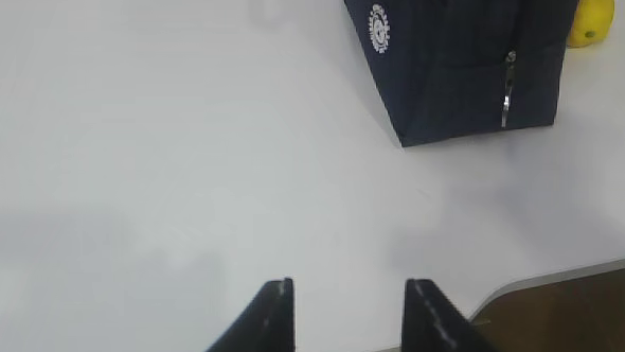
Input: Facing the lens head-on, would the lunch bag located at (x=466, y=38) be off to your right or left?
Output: Left.
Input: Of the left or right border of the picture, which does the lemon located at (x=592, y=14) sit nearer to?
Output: Right.
